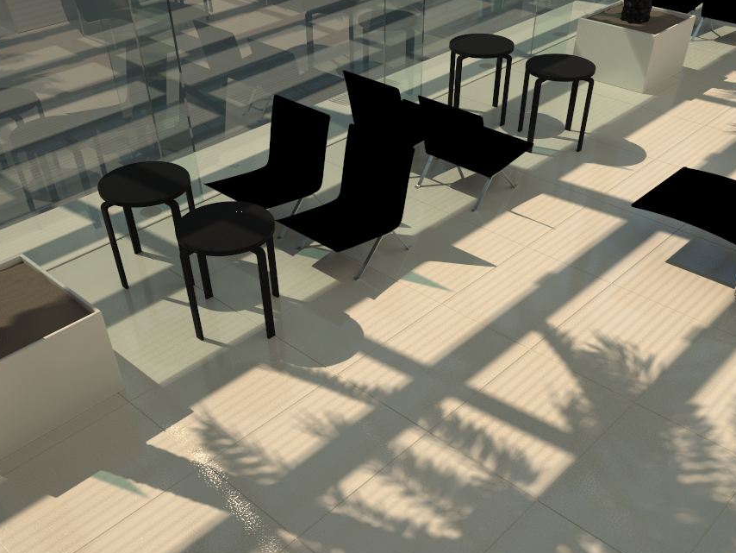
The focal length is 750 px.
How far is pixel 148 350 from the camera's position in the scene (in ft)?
17.7

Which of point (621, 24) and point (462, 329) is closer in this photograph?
point (462, 329)

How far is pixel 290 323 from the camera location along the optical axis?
5648 millimetres

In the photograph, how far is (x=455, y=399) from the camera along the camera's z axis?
4.93 meters

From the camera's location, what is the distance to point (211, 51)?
675 centimetres

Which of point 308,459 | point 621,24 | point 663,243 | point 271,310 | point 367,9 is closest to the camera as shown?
point 308,459

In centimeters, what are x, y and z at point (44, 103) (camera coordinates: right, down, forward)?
(-238, -124, 582)

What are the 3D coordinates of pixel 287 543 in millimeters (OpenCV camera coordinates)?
(-445, 1454, 3960)

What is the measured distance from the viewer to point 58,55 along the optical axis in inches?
228

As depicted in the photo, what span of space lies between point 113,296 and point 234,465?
7.08 ft

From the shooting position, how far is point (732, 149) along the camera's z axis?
8053mm

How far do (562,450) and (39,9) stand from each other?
15.2 feet

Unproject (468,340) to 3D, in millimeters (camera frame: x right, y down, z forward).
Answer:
(729, 463, 5448)

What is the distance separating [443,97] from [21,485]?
262 inches

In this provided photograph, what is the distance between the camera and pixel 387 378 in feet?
16.8

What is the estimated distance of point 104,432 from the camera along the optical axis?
4699mm

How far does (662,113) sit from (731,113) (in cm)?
77

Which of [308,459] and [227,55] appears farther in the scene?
[227,55]

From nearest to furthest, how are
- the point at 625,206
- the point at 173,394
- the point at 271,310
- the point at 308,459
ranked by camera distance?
the point at 308,459, the point at 173,394, the point at 271,310, the point at 625,206

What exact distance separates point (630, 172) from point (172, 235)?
174 inches

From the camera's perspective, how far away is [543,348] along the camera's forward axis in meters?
5.36

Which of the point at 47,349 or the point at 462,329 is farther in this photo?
the point at 462,329

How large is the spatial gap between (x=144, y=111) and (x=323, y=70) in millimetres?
2035
